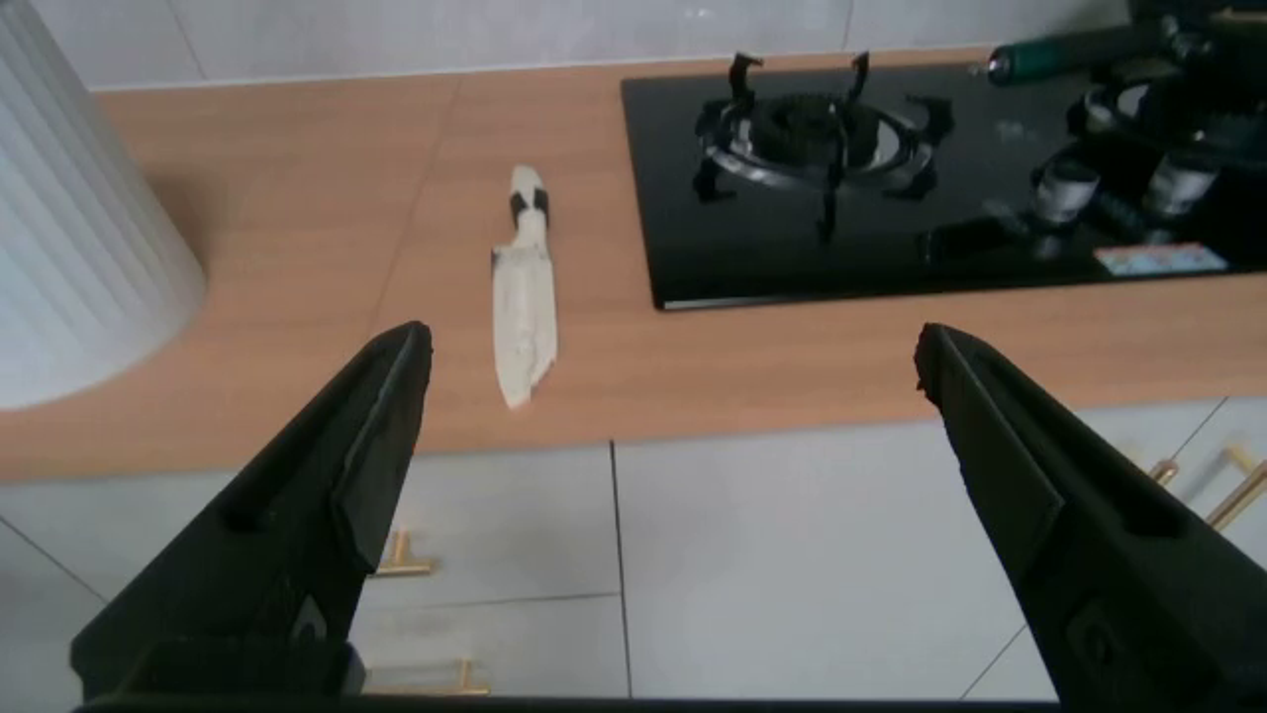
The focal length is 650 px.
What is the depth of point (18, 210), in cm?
33.9
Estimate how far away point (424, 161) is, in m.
0.544
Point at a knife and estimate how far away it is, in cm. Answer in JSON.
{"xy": [525, 327], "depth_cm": 37.8}
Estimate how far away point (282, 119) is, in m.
0.618
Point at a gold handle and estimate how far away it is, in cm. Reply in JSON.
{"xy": [402, 563], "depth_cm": 51.2}
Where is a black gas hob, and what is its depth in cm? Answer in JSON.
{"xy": [842, 185], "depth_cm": 48.7}
